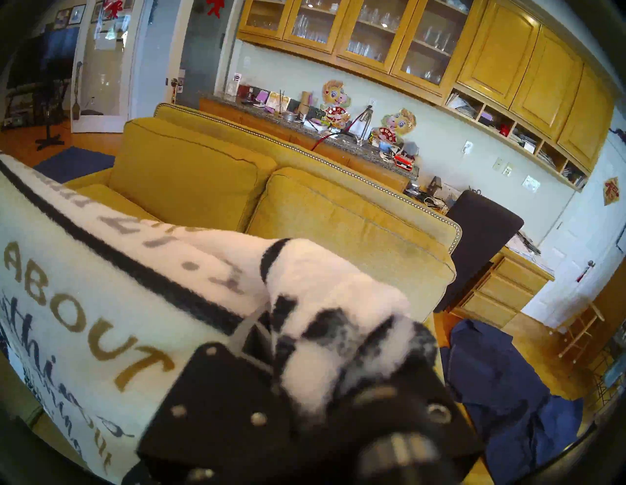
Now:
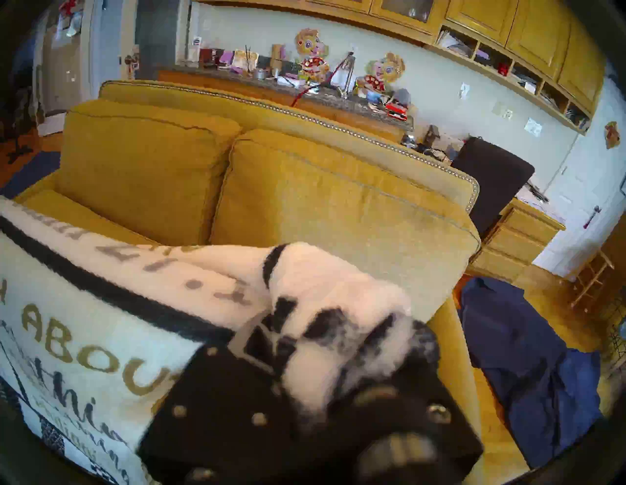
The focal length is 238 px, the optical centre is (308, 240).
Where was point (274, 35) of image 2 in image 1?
[305, 82]
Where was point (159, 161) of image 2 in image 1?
[210, 180]
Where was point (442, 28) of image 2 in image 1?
[452, 91]
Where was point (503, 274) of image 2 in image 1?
[493, 319]
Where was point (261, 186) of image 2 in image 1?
[287, 210]
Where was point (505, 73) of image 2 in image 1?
[506, 134]
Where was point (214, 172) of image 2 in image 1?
[251, 196]
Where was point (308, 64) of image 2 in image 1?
[331, 111]
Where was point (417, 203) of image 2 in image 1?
[405, 238]
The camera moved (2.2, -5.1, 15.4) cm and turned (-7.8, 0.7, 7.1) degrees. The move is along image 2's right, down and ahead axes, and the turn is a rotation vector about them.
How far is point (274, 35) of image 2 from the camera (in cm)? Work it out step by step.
Match in image 1: (305, 82)
Lens distortion: too large to triangulate
Estimated depth: about 164.7 cm
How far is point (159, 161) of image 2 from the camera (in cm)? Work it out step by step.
Match in image 1: (210, 180)
Lens distortion: too large to triangulate
Estimated depth: about 55.0 cm
